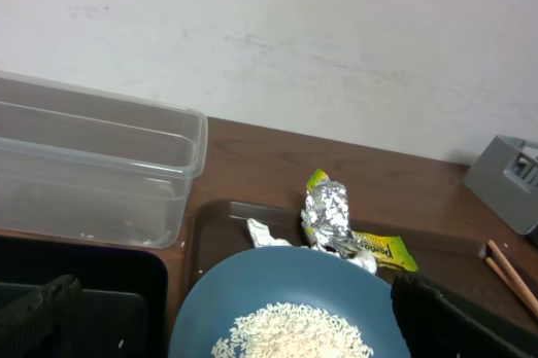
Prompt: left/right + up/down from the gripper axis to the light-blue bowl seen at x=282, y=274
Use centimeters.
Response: right by 4.0 cm, down by 13.3 cm

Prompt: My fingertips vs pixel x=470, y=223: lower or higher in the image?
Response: lower

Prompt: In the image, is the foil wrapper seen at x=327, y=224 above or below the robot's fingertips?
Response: above

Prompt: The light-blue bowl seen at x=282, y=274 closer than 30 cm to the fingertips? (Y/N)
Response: Y

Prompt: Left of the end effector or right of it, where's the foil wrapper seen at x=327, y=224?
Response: right

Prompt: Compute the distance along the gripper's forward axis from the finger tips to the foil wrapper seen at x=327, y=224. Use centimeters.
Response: around 22.9 cm

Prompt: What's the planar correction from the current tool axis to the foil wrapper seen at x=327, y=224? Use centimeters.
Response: right by 9.7 cm, down by 13.6 cm

